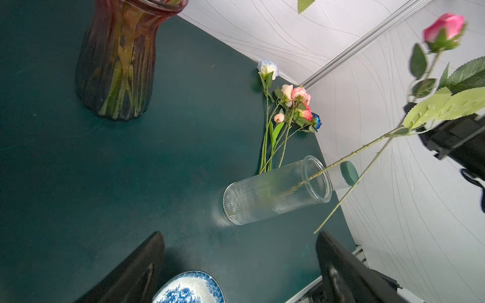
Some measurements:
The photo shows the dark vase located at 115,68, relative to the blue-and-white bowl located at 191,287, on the left.
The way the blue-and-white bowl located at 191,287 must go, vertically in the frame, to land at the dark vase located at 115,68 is up.
